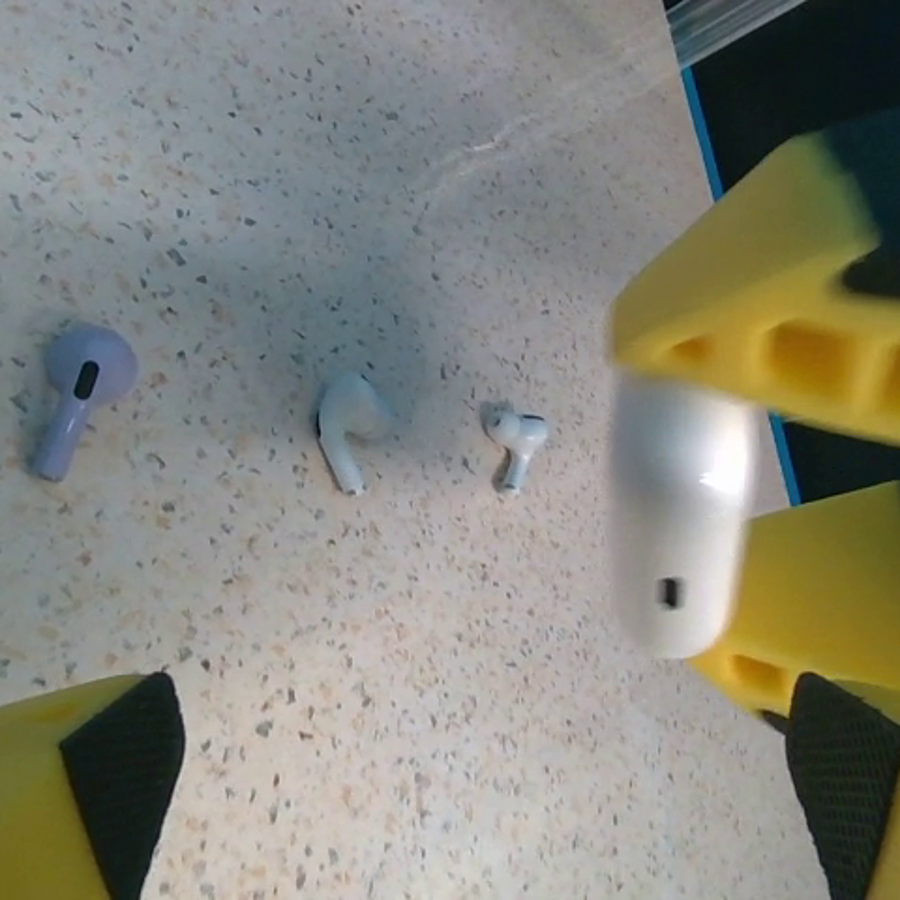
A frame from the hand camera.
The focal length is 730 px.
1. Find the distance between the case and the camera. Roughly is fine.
10 cm
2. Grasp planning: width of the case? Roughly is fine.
2 cm
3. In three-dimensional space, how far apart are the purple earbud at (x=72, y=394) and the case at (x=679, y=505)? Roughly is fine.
11 cm
